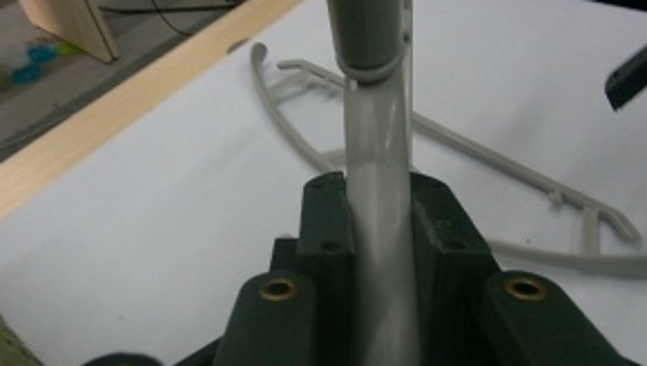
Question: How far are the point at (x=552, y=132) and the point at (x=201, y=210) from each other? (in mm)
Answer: 304 millimetres

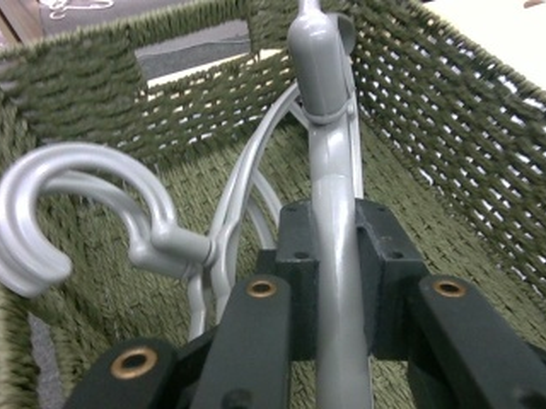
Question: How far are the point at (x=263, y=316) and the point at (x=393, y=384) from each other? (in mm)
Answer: 183 millimetres

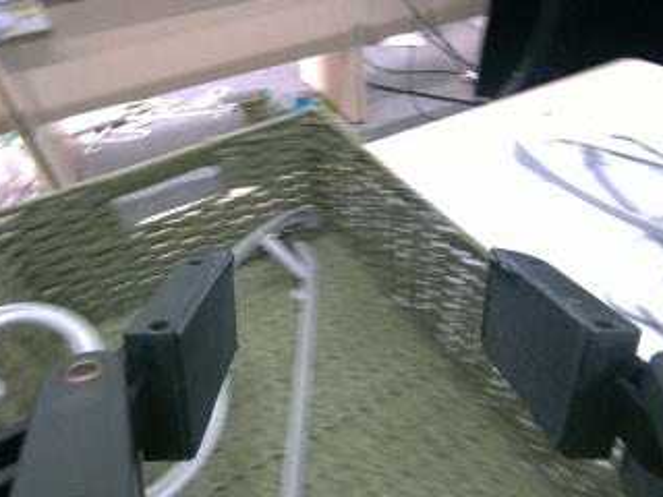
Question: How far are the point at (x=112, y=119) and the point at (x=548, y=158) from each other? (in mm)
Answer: 2214 millimetres

